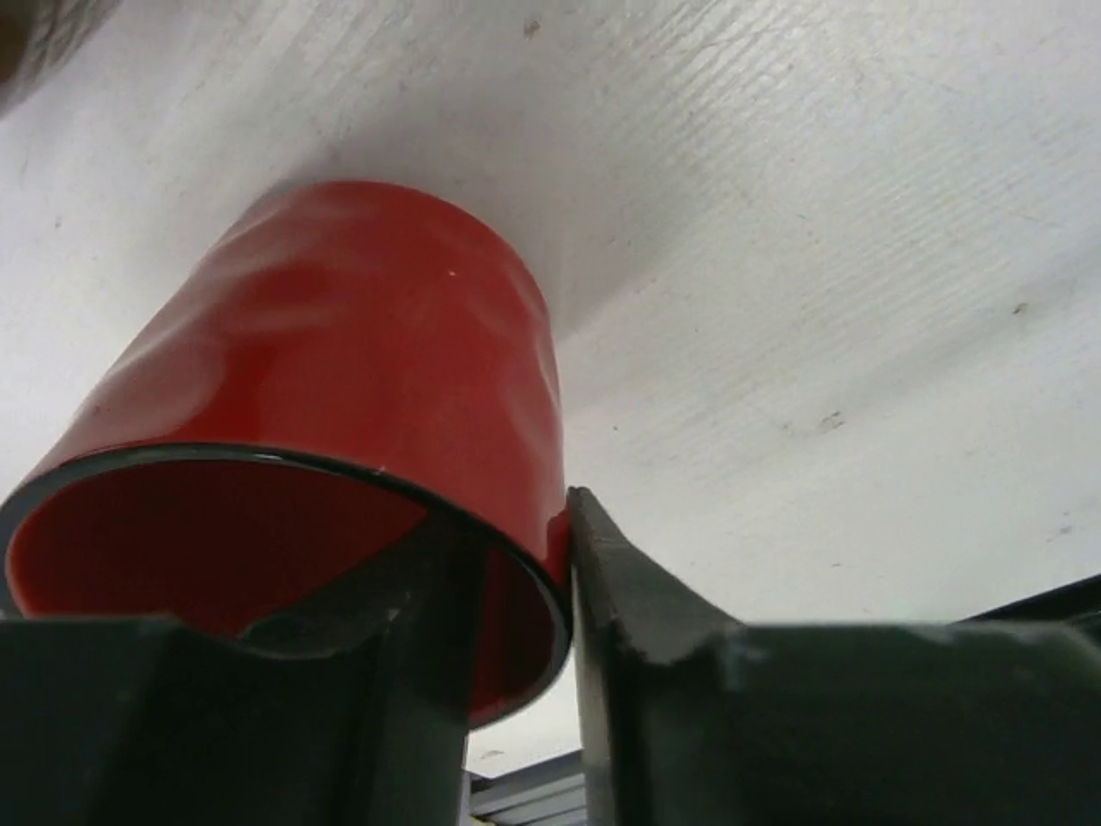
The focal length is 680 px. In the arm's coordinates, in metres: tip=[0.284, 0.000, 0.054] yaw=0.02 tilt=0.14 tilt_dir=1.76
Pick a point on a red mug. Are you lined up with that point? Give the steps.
Red mug: at (362, 346)
Spot straight below the gripper: (524, 498)
Error right in the image ≈ -0.020 m
Error up in the image ≈ 0.057 m
Image right, in the arm's axes = (cos(yaw), sin(yaw)) = (cos(0.02), sin(0.02)) = (1.000, 0.020)
Image up, in the arm's axes = (-sin(yaw), cos(yaw)) = (-0.020, 1.000)
Move = error right × image right + error up × image up = -0.020 × (1.000, 0.020) + 0.057 × (-0.020, 1.000) = (-0.021, 0.057) m
New position = tip + move = (0.284, 0.000) + (-0.021, 0.057) = (0.263, 0.057) m
Length of the move = √((-0.021)² + 0.057²) = 0.061 m
Lined up (within 0.02 m)? 0.061 ≥ 0.02, so no
